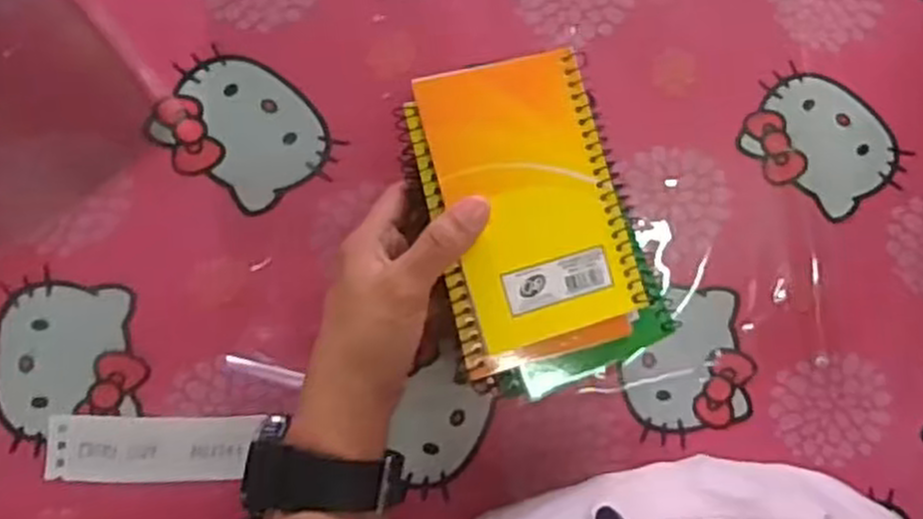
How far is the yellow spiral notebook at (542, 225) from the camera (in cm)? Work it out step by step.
Endpoints: (498, 62), (578, 382)
Actual size: about 15.6 cm
Size in the image = sqrt((578 - 498)^2 + (382 - 62)^2) = 330 px
Focal length: about 800 px
Depth = focal length * actual size / size in the image = 800 * 15.6 / 330 = 37.8 cm
